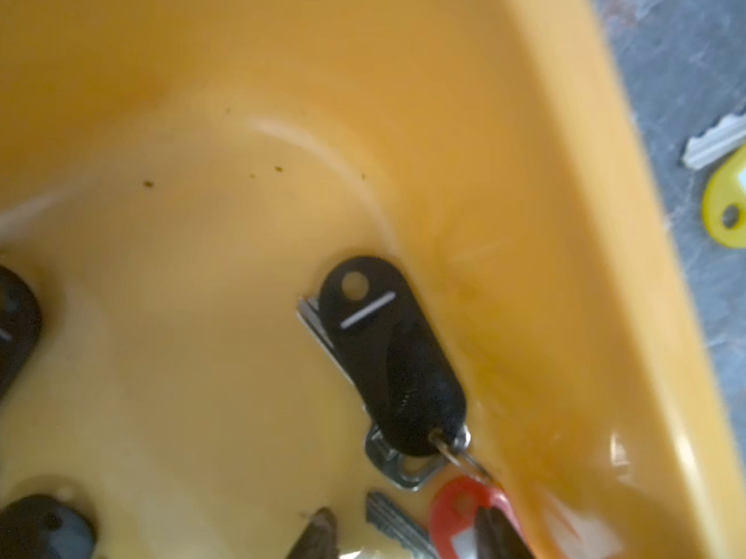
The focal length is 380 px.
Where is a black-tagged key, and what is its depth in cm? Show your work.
Pixel: (389, 353)
Edge pixels: (342, 263), (430, 432)
Span in pixels = sqrt((430 - 342)^2 + (432 - 263)^2) = 191 px
True span ≈ 4.4 cm
Depth = focal length * true span / span in pixels = 380 * 4.4 / 191 = 8.8 cm
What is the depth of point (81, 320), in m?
0.088
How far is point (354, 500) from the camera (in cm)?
9.8
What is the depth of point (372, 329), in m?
0.090
